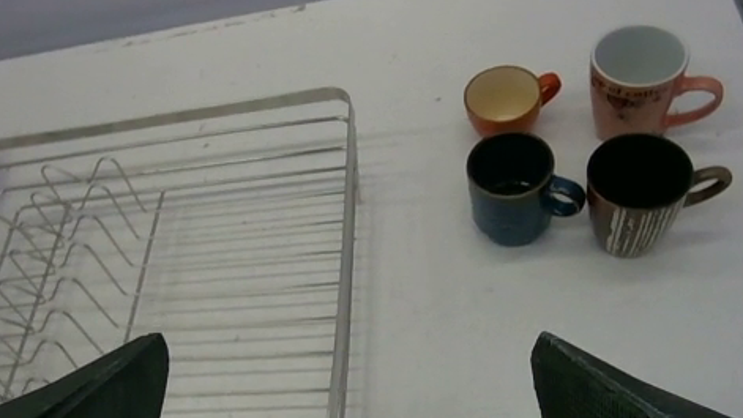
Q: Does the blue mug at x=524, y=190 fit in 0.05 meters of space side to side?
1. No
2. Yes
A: 1
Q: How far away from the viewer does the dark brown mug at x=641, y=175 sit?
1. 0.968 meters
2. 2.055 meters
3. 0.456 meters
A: 3
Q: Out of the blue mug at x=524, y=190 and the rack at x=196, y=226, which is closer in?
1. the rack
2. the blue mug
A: 2
